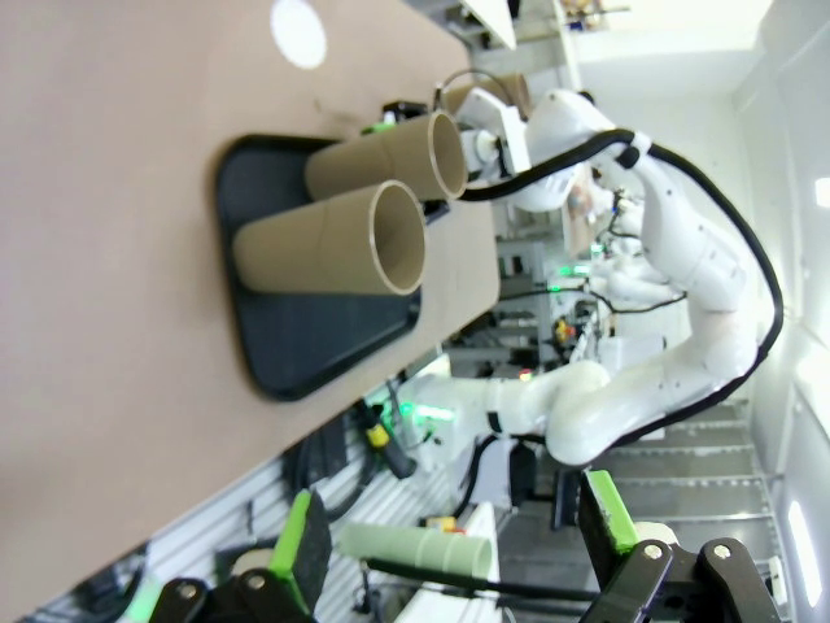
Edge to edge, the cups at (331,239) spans 7.4 cm.
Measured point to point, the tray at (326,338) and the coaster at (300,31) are 36.2 cm apart.
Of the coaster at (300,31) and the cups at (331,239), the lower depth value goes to the cups.
